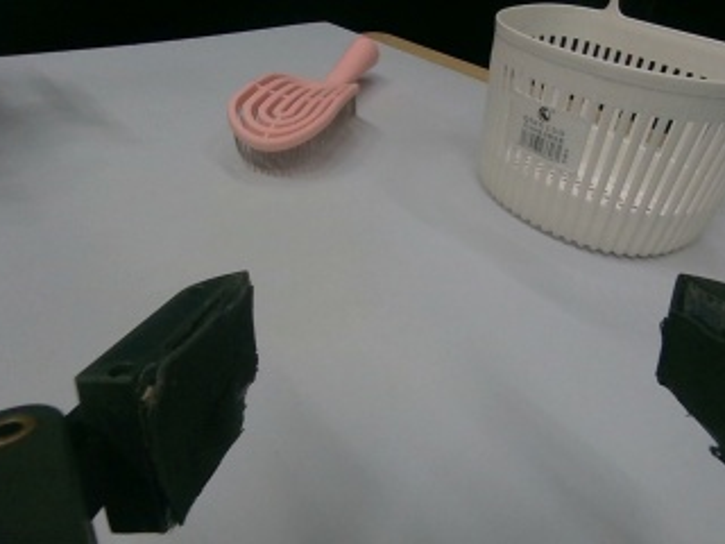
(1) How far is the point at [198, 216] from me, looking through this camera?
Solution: 28.8 centimeters
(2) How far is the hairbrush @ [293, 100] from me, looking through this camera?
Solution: 34.6 centimeters
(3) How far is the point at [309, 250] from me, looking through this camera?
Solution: 26.6 centimeters
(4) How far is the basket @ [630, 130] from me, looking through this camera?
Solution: 22.3 centimeters
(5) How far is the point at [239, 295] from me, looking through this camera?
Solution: 8.4 centimeters
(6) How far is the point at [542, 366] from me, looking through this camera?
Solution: 20.4 centimeters
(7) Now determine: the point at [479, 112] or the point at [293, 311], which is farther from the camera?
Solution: the point at [479, 112]
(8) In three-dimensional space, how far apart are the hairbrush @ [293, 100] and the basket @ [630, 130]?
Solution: 22.0 centimeters
